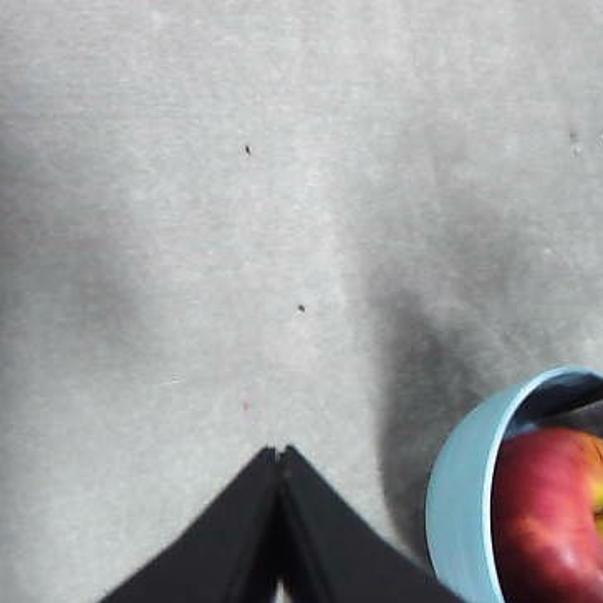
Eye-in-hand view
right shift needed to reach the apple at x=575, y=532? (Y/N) Y.
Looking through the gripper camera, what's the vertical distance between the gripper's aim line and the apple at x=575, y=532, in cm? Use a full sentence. For the arm to point straight at the apple at x=575, y=532, its up/down shift in the gripper's own frame is 9.0 cm down.
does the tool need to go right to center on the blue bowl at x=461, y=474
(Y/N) Y.
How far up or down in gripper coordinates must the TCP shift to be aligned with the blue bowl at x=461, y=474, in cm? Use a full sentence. The TCP, moving up or down in the end effector's frame to center on the blue bowl at x=461, y=474, needs to go 7.6 cm down.
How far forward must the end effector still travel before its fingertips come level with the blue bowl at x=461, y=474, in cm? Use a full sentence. The forward offset of the blue bowl at x=461, y=474 from the gripper's fingertips along the gripper's pointing direction is 12.8 cm.
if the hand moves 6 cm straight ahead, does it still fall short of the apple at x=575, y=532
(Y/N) Y.
